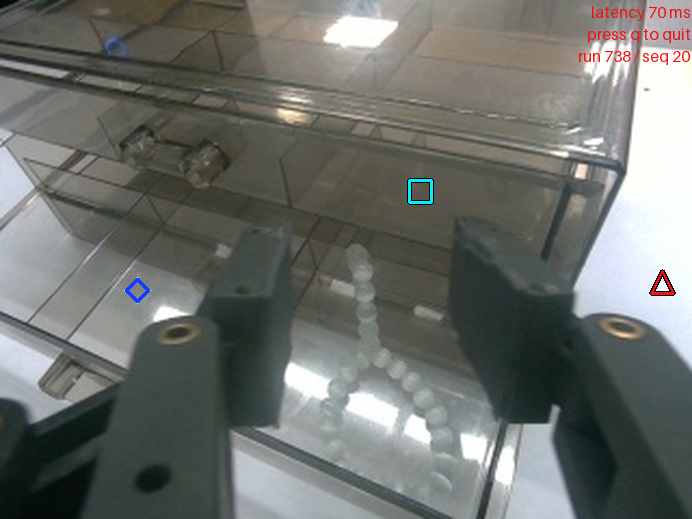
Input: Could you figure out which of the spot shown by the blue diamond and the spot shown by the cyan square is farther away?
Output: I think the spot shown by the blue diamond.
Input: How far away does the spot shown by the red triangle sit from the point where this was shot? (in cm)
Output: Looks like 20.0cm.
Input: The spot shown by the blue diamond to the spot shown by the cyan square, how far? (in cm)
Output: Straight line: 15.8cm.
